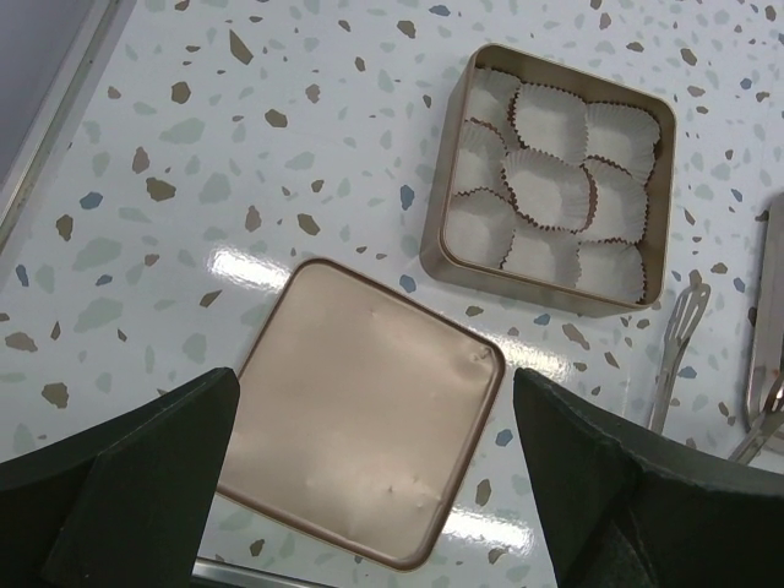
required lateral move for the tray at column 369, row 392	left
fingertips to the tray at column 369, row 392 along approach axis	10.9 cm
